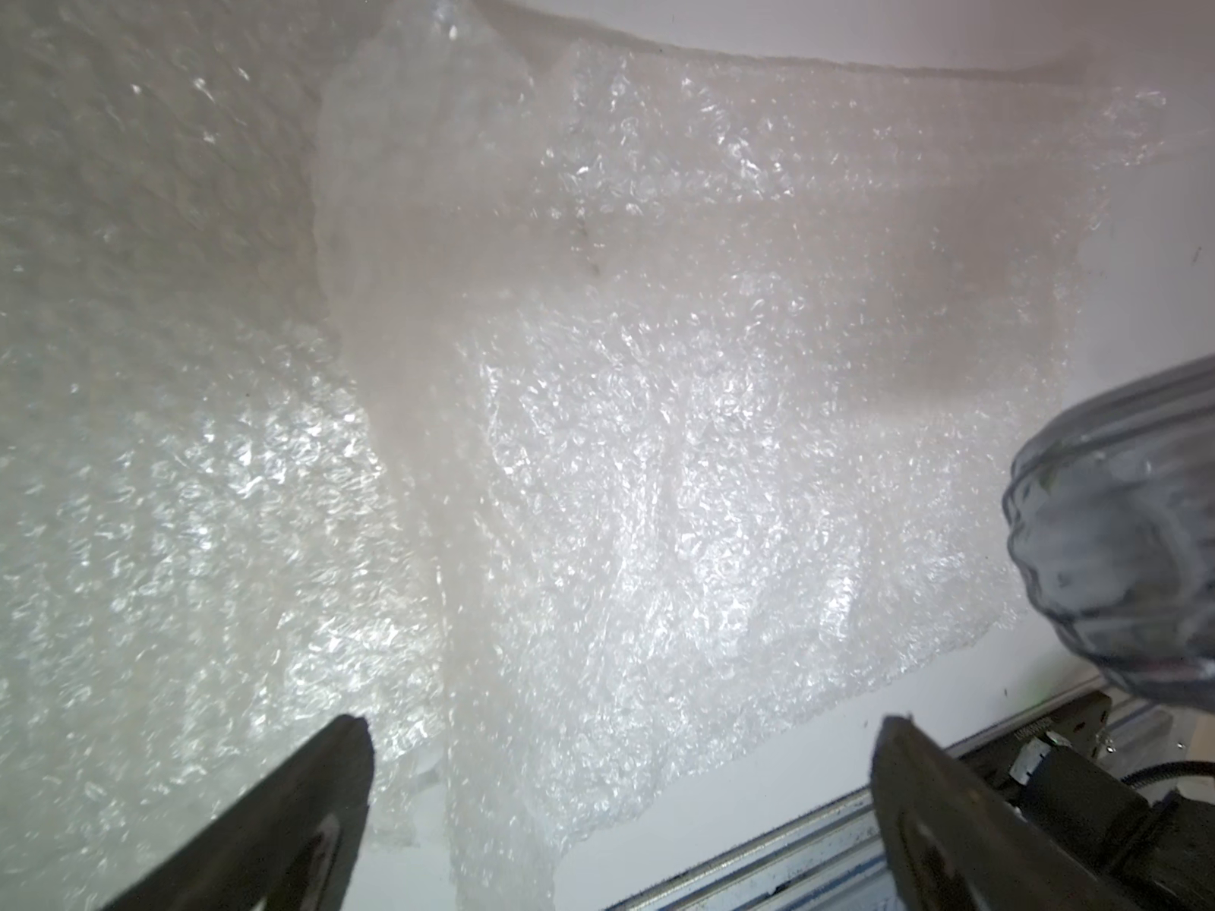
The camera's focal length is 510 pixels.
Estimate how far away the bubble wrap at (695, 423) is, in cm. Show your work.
Actual size ~ 32.5 cm
Edges: (646, 805), (743, 59)
Size in the image = sqrt((743 - 646)**2 + (805 - 59)**2) = 752 px
Distance = focal length * actual size / size in the image = 510 * 32.5 / 752 = 22.0 cm
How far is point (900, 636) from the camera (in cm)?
32.0
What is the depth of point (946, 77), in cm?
23.8
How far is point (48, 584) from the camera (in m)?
0.149
